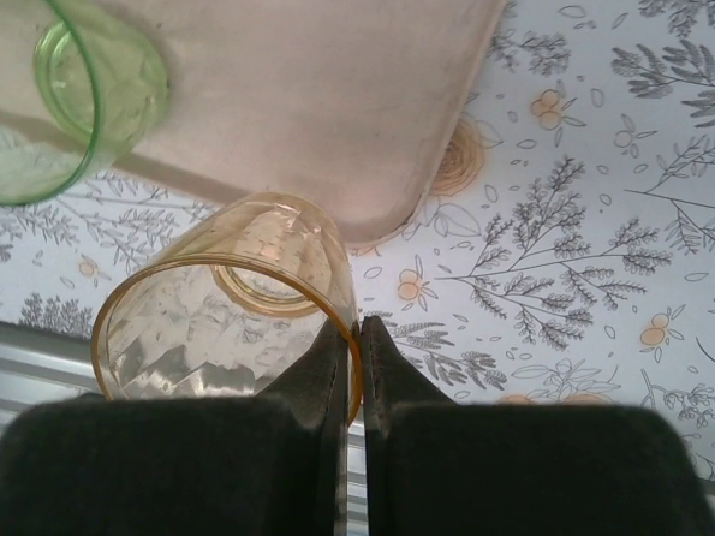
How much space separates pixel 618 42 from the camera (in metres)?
0.20

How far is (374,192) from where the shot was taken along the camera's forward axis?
0.749 feet

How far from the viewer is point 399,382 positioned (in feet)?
0.29

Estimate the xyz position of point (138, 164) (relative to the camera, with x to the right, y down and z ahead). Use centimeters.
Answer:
(-10.4, -5.0, 22.6)

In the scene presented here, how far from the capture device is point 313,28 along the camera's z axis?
0.20 meters

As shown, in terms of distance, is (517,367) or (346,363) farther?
(517,367)

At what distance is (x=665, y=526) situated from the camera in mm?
30

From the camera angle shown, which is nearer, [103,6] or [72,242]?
[103,6]

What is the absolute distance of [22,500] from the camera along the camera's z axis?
0.03m

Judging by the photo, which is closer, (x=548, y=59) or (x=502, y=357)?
(x=548, y=59)

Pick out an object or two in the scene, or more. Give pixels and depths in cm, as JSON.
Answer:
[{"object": "tray", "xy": [338, 97], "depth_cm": 21.2}]

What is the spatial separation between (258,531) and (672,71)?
251 millimetres

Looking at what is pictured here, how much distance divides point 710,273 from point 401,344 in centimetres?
16.7

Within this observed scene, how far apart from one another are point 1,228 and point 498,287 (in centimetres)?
25.9

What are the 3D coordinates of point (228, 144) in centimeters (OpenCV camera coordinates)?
(-6.0, -5.8, 22.2)

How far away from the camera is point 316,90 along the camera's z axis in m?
0.21

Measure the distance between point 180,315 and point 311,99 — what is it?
112 mm

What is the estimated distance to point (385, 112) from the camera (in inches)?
8.43
